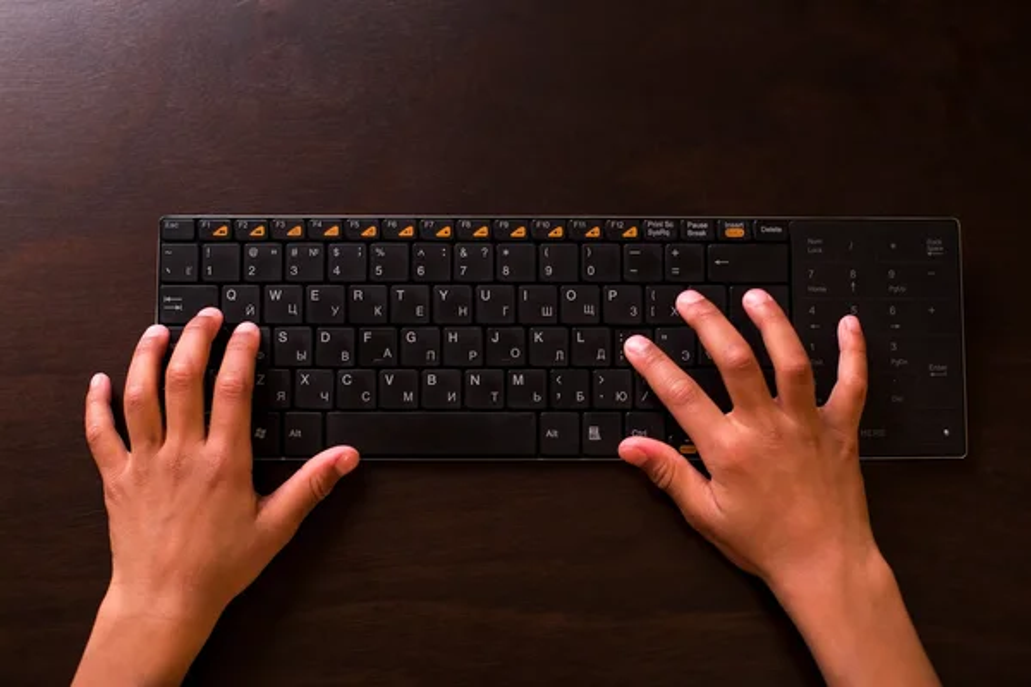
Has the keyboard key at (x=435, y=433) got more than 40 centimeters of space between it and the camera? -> yep
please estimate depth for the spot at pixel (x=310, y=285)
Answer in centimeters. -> Roughly 57.7 centimeters from the viewpoint.
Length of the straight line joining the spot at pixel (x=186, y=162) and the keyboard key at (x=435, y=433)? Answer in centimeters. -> About 17.3 centimeters.
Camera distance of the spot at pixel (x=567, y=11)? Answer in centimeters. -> Looks like 59.6 centimeters.
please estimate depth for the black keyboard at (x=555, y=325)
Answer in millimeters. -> Around 579 millimeters.
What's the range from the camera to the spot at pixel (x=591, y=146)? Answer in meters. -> Its depth is about 0.592 meters.
